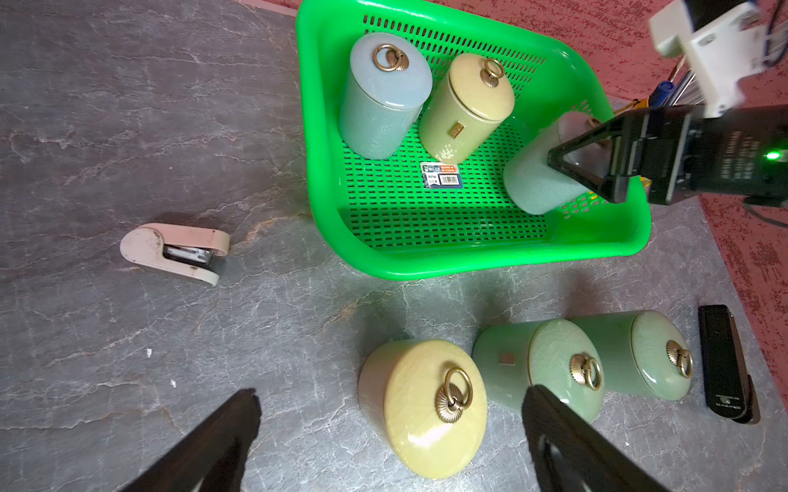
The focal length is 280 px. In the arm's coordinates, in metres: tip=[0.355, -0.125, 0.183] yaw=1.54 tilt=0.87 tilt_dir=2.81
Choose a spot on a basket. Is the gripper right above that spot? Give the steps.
Basket: pixel (406, 231)
Spot straight below the gripper: (327, 370)
Offset right in the picture ≈ 0.077 m
Offset up in the picture ≈ 0.134 m
Picture right, in the arm's axes = (cos(yaw), sin(yaw)) = (cos(1.54), sin(1.54)) = (0.031, 1.000)
Picture up, in the arm's axes = (-sin(yaw), cos(yaw)) = (-1.000, 0.031)
Move = offset right × picture right + offset up × picture up = 0.077 × (0.031, 1.000) + 0.134 × (-1.000, 0.031) = (-0.132, 0.081) m
Goal = tip + move = (0.355, -0.125) + (-0.132, 0.081) = (0.223, -0.044) m
Distance to move = √((-0.132)² + 0.081²) = 0.155 m
Lined up (within 0.02 m)? 0.155 ≥ 0.02, so no
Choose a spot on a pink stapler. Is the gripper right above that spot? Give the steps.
Pink stapler: pixel (179, 250)
Spot straight below the gripper: (327, 370)
Offset right in the picture ≈ -0.126 m
Offset up in the picture ≈ 0.085 m
Picture right, in the arm's axes = (cos(yaw), sin(yaw)) = (cos(1.54), sin(1.54)) = (0.031, 1.000)
Picture up, in the arm's axes = (-sin(yaw), cos(yaw)) = (-1.000, 0.031)
Move = offset right × picture right + offset up × picture up = -0.126 × (0.031, 1.000) + 0.085 × (-1.000, 0.031) = (-0.089, -0.123) m
Goal = tip + move = (0.355, -0.125) + (-0.089, -0.123) = (0.266, -0.248) m
Distance to move = √((-0.089)² + (-0.123)²) = 0.152 m
Lined up (within 0.02 m)? 0.152 ≥ 0.02, so no
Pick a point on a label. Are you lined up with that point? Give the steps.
Label: pixel (441, 175)
Spot straight below the gripper: (327, 370)
Offset right in the picture ≈ 0.126 m
Offset up in the picture ≈ 0.212 m
Picture right, in the arm's axes = (cos(yaw), sin(yaw)) = (cos(1.54), sin(1.54)) = (0.031, 1.000)
Picture up, in the arm's axes = (-sin(yaw), cos(yaw)) = (-1.000, 0.031)
Move = offset right × picture right + offset up × picture up = 0.126 × (0.031, 1.000) + 0.212 × (-1.000, 0.031) = (-0.208, 0.133) m
Goal = tip + move = (0.355, -0.125) + (-0.208, 0.133) = (0.147, 0.008) m
Distance to move = √((-0.208)² + 0.133²) = 0.247 m
Lined up (within 0.02 m)? 0.247 ≥ 0.02, so no
